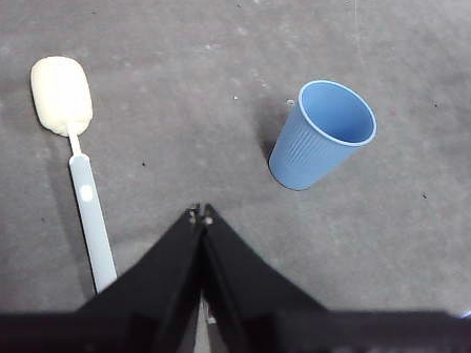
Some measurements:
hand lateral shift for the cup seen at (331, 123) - Right: 14.1 cm
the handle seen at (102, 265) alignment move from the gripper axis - Left: 8.3 cm, down: 18.3 cm
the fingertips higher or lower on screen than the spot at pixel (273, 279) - Higher
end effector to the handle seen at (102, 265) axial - 22.4 cm
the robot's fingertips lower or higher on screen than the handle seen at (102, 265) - Higher
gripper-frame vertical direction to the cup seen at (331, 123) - Down
